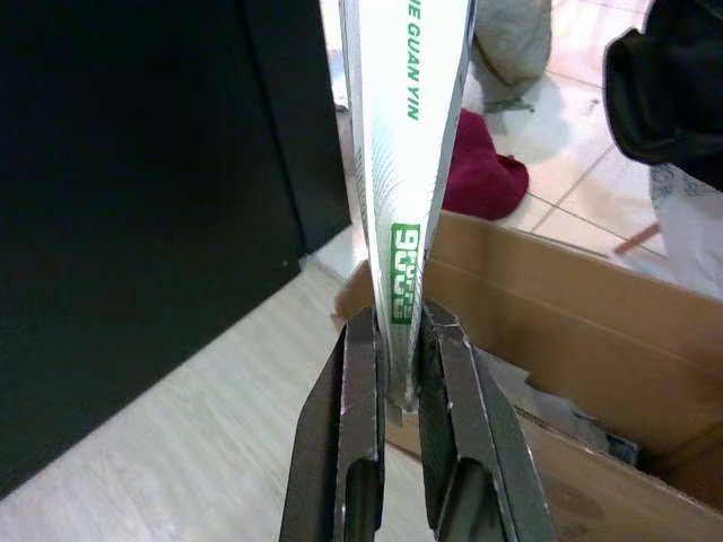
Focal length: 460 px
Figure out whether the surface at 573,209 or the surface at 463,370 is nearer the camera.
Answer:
surface at 463,370
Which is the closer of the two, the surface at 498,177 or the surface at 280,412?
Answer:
surface at 280,412
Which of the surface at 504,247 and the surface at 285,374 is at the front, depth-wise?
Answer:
surface at 504,247
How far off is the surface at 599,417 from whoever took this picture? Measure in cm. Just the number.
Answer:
67.7
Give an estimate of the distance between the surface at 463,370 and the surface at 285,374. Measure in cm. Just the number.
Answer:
83.1
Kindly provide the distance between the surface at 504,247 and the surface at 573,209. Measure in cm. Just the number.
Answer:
66.1
